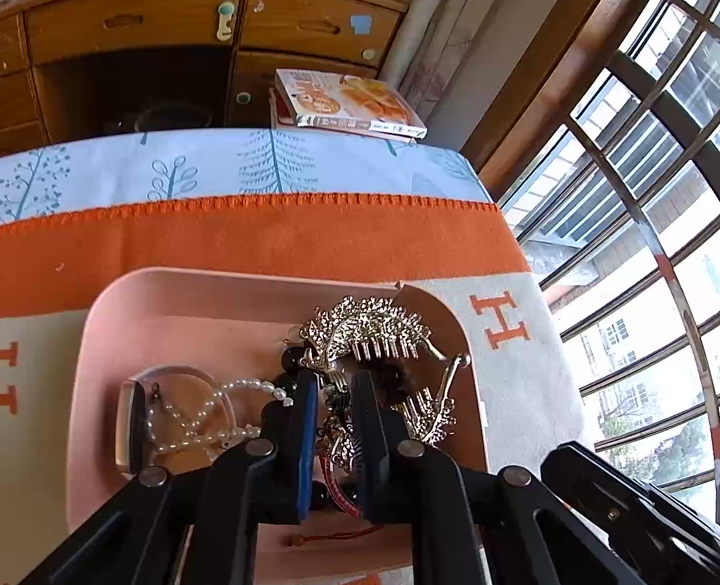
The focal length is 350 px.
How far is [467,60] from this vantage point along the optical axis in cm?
62.3

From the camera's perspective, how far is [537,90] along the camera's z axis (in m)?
0.497

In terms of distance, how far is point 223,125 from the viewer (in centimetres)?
74.0

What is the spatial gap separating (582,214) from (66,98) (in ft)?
5.822

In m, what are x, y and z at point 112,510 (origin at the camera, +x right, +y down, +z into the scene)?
(-0.050, 0.046, 0.047)

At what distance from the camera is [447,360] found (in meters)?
0.162

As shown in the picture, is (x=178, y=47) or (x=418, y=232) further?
(x=178, y=47)

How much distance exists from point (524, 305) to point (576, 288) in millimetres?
1703

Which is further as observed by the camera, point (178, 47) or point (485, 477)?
point (178, 47)

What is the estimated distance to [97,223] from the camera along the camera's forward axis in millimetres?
172

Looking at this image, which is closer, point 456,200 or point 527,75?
point 456,200

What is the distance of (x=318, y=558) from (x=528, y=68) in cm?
73.9

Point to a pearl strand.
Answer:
(196, 419)

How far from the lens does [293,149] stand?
0.266 m

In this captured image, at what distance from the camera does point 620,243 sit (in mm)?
1405

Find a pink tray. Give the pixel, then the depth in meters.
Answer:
(196,296), 0.149 meters

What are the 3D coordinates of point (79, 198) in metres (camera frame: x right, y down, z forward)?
(-0.195, -0.068, 0.176)

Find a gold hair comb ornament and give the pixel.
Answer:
[364, 331]

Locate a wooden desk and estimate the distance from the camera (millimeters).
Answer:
(162,39), 472 millimeters

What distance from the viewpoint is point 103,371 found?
114 mm

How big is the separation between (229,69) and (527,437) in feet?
2.676
